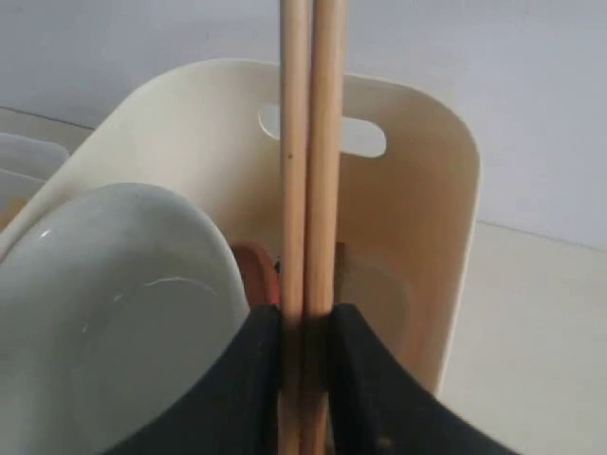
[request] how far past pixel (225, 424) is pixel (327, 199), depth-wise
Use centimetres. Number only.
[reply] 2.7
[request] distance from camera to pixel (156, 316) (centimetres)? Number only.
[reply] 21.6
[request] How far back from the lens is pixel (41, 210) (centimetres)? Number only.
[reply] 20.8
